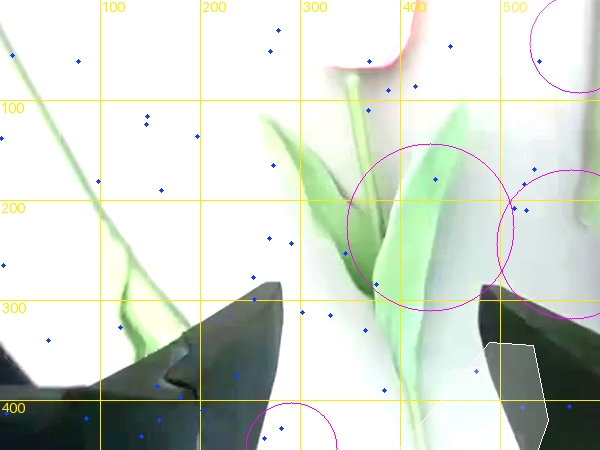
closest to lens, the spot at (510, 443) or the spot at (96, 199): The spot at (510, 443)
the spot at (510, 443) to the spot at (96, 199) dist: 21 cm
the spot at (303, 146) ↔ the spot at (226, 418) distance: 11 cm
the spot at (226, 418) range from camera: 7 cm
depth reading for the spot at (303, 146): 16 cm
